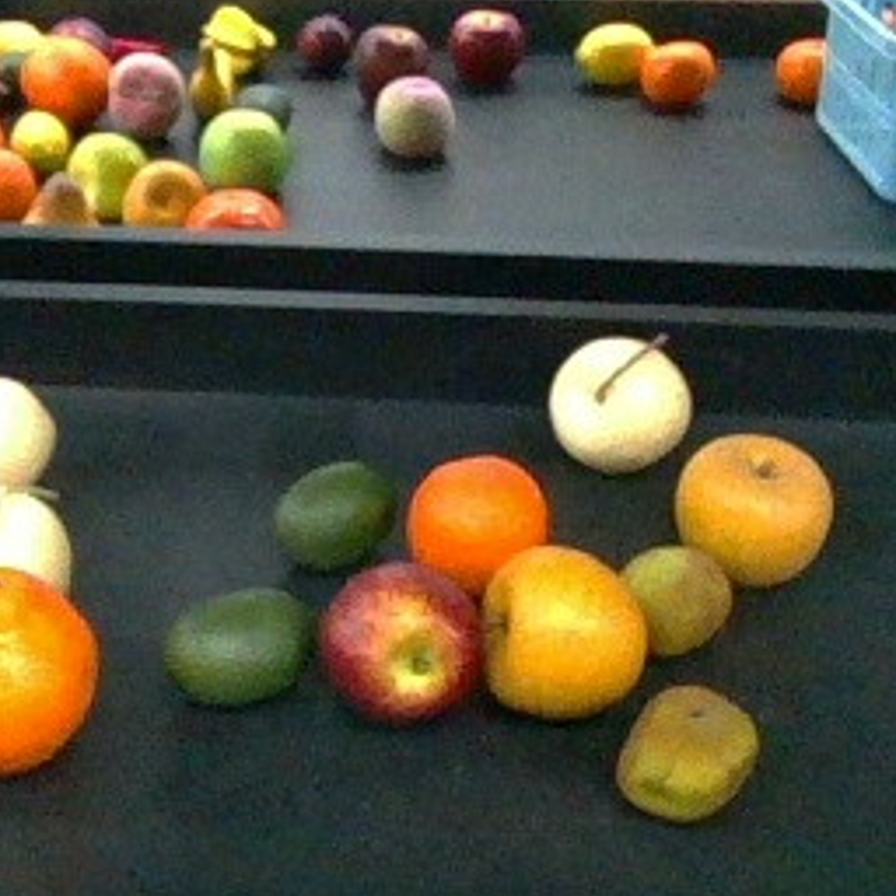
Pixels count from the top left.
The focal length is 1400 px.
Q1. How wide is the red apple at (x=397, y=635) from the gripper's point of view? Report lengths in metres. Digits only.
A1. 0.081

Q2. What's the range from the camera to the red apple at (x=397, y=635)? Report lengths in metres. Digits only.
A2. 0.689

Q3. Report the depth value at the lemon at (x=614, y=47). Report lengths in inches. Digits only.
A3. 71.1

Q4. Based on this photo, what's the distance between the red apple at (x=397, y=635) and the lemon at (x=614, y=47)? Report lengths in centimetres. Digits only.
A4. 132.6

